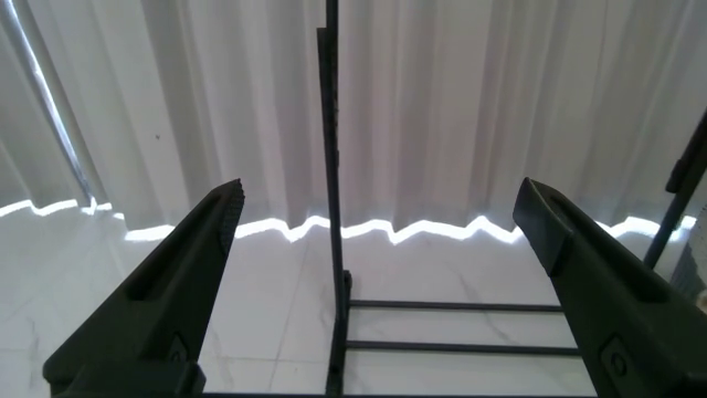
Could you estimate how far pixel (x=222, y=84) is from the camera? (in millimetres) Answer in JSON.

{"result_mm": 1178}

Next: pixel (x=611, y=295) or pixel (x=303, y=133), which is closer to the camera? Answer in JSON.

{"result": "pixel (x=611, y=295)"}

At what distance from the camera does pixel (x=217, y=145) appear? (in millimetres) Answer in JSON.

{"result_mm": 1283}

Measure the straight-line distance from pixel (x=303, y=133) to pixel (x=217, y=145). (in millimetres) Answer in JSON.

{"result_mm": 316}

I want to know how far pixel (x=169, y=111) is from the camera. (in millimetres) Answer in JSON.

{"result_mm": 1196}

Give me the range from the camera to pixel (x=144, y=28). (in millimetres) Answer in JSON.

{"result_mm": 1073}

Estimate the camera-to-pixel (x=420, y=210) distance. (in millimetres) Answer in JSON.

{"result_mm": 1363}

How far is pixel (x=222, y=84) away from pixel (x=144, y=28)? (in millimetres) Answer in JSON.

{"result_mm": 266}

